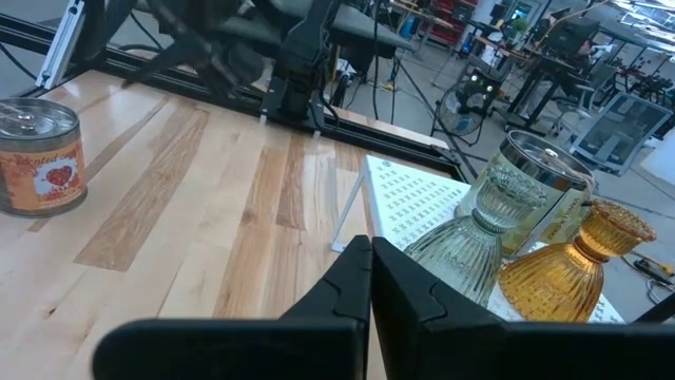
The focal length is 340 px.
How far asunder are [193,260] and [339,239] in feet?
0.604

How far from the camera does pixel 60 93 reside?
0.509 metres

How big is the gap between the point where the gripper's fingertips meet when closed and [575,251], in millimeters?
215

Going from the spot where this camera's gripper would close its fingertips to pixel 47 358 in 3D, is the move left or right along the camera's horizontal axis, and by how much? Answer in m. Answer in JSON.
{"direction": "left", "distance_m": 0.220}

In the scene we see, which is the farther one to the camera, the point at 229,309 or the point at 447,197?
the point at 447,197

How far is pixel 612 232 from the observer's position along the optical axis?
225mm

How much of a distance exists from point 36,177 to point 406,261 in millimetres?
368

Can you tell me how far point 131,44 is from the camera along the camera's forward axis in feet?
2.246

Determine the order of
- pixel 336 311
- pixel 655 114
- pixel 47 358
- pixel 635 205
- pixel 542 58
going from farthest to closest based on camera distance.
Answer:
1. pixel 542 58
2. pixel 635 205
3. pixel 655 114
4. pixel 47 358
5. pixel 336 311

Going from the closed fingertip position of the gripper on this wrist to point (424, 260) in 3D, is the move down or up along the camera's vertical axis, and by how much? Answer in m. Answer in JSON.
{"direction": "down", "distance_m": 0.027}

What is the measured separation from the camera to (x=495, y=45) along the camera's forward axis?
13.028 feet

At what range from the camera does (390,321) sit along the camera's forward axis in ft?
0.254

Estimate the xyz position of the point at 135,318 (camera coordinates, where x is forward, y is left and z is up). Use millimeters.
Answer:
(291, 172, -106)

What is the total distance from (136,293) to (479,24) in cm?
484.6

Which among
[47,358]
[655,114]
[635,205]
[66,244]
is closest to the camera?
[47,358]

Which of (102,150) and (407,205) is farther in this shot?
(102,150)

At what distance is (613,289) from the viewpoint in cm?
229.5

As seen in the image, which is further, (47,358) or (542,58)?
(542,58)

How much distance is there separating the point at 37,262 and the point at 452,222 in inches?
13.78

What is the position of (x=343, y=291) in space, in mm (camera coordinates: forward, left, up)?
(69, -1, -20)

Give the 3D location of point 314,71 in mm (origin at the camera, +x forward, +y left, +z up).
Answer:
(607, 41, 214)

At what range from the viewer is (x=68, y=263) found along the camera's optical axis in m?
0.309

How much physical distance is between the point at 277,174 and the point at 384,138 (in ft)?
1.006

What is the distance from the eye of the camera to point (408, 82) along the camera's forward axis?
4290 millimetres

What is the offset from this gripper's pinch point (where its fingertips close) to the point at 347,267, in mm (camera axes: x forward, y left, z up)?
(-28, 8, 1)

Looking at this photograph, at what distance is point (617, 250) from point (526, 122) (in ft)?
15.812

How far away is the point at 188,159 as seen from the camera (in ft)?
1.595
